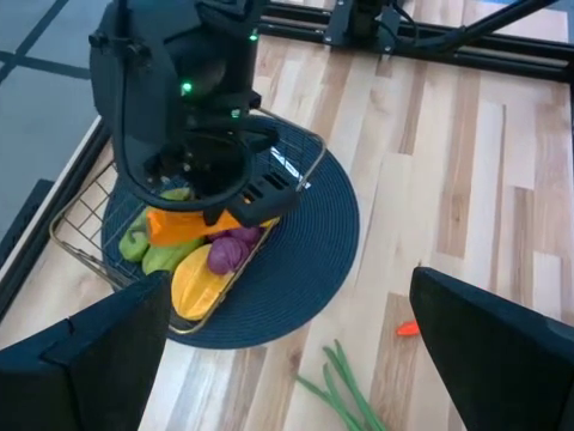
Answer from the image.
Looking at the point at (x=256, y=211) and the point at (x=499, y=223), the one further back is the point at (x=499, y=223).
The distance from the camera to the point at (x=46, y=155) is 165 cm.
Measured from the camera, the point at (x=13, y=182) sits behind the point at (x=260, y=253) by 103 cm.
